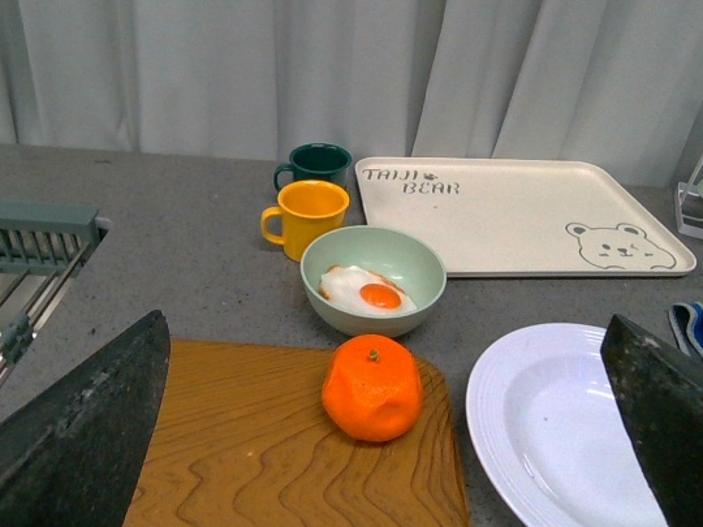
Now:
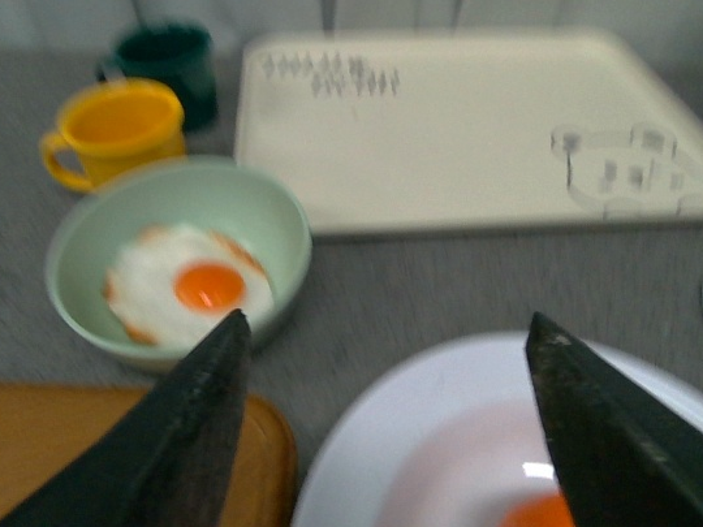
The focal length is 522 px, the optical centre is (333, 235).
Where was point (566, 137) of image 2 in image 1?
[576, 229]
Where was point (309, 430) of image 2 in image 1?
[450, 375]
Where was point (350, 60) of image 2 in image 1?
[425, 175]
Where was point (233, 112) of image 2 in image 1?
[353, 204]
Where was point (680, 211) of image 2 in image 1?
[652, 272]
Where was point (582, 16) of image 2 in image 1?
[577, 152]
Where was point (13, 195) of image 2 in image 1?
[224, 248]
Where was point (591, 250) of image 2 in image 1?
[599, 293]
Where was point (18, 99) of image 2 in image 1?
[202, 190]
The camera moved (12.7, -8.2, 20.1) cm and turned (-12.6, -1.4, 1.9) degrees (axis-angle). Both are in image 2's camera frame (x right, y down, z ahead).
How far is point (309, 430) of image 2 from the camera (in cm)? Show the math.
Same point in image 1: (450, 375)
Lens distortion: small
Without the rotation = (450, 375) rotated by (12.6, 1.4, -1.9) degrees = (462, 253)
Disparity in y = 253 - 430 = -177 px
Pixels from centre = 253 - 235 = 18 px
Depth = (focal length * move down - pixels from centre * move ahead) / disparity = (522 * (-8.2) - 18 * 20.1) / (-177) = (-4280.4 - 361.8) / (-177) = -4642.2 / (-177) = 26.2 cm
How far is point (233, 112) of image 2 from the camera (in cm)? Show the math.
Same point in image 1: (353, 204)
Lens distortion: small
Without the rotation = (353, 204) rotated by (12.6, 1.4, -1.9) degrees = (364, 84)
Disparity in x = 364 - 233 = 131 px
Pixels from centre = 364 - 333 = 31 px
Depth = (focal length * move right - pixels from centre * move ahead) / disparity = (522 * 12.7 - 31 * 20.1) / 131 = (6629.4 - 623.1) / 131 = 6006.3 / 131 = 45.8 cm
